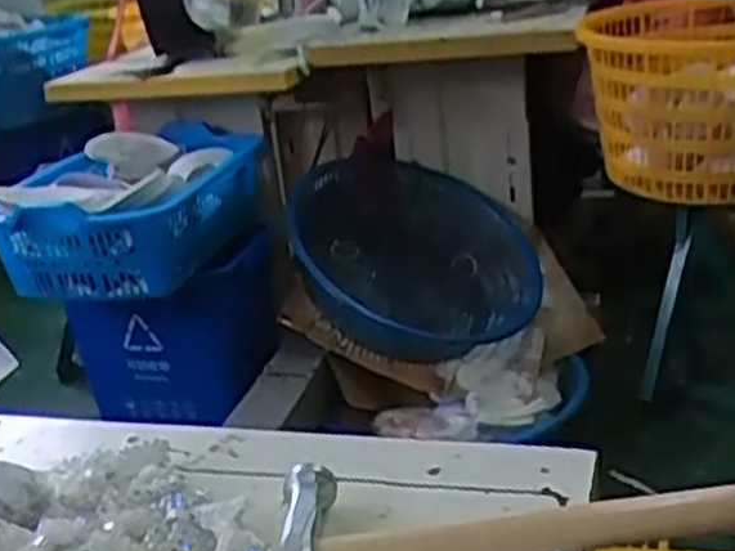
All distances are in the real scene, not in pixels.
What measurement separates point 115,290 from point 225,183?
27.4cm

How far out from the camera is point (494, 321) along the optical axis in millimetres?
2028

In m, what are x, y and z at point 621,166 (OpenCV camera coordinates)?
(0.440, -0.189, 1.704)

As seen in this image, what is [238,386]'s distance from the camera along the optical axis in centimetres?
184.5

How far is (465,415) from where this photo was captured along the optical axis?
1.78 metres

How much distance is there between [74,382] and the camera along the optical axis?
7.664 feet

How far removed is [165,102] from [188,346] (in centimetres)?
45.3

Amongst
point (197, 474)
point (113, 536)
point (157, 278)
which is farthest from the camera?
point (157, 278)

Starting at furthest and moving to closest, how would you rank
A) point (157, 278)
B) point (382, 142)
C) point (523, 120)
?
1. point (382, 142)
2. point (523, 120)
3. point (157, 278)

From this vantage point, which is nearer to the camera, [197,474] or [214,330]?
[197,474]

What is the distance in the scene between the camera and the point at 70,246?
1.56m

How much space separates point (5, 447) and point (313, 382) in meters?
1.12

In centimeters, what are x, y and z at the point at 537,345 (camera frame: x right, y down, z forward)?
(32.8, 13.5, 189.2)

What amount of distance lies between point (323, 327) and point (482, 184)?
491 mm

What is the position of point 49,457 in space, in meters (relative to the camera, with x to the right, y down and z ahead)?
(-0.209, 0.120, 0.643)

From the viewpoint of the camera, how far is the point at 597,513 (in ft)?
1.65

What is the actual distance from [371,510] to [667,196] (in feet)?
4.21

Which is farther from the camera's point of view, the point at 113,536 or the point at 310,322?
the point at 310,322

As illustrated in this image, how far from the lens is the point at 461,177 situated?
6.514ft

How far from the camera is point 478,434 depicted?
173.8 cm

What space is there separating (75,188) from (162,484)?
48.50 inches

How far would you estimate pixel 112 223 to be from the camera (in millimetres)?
1527

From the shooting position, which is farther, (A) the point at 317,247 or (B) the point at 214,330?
(A) the point at 317,247
